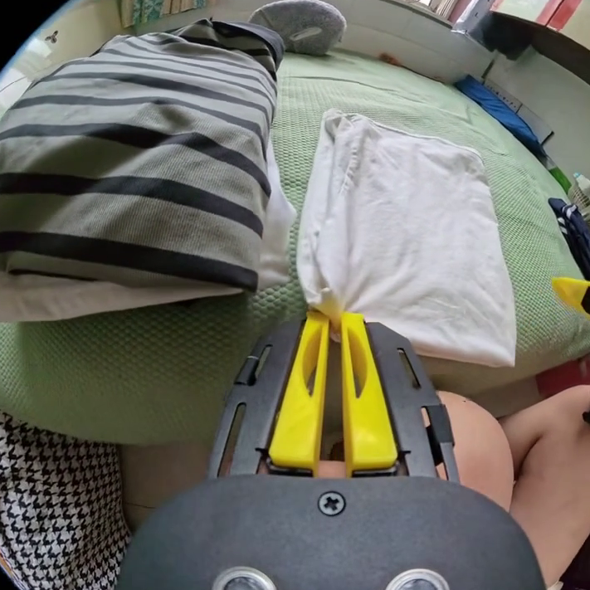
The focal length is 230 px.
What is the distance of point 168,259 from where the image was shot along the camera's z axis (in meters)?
0.115

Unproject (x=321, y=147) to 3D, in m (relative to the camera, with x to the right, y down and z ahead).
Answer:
(0.029, -0.210, 0.295)

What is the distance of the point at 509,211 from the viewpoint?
29.5cm

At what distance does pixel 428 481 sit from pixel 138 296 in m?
0.170

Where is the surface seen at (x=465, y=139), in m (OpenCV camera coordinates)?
(0.403, -0.418, 0.415)

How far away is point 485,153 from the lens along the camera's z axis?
0.401 m

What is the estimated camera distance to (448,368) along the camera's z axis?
0.202m

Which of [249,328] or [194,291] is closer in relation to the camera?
[194,291]

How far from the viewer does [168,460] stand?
0.503 m

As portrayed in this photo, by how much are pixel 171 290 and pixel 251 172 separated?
0.291ft

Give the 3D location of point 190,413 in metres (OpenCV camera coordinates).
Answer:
(-0.101, 0.105, 0.189)

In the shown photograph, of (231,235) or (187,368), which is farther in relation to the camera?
(187,368)

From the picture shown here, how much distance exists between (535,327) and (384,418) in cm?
33.9

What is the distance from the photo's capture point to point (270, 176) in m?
0.177

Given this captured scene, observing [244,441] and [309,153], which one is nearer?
[244,441]

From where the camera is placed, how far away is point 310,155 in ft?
0.973

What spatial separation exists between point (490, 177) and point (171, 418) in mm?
644

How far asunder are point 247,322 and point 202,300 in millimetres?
48

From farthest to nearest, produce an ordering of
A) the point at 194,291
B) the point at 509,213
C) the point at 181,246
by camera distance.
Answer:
the point at 509,213 > the point at 194,291 > the point at 181,246

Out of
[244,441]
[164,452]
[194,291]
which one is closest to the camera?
[244,441]

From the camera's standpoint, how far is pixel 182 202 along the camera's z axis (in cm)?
11.6

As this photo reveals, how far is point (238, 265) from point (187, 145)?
0.082 m

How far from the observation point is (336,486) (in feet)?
0.141
